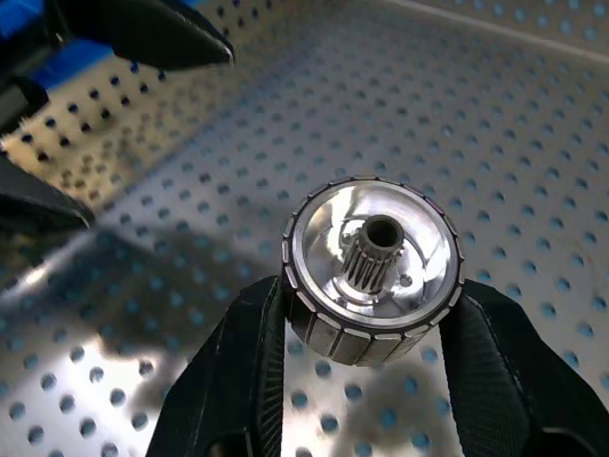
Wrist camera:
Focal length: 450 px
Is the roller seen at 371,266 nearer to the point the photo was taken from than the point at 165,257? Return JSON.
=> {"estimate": true}
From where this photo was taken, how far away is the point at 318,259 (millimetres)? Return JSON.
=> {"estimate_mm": 94}
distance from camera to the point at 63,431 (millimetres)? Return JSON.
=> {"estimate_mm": 170}
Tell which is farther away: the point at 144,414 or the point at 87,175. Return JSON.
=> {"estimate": "point at 87,175"}
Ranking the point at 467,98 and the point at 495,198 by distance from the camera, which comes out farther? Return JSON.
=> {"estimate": "point at 467,98"}
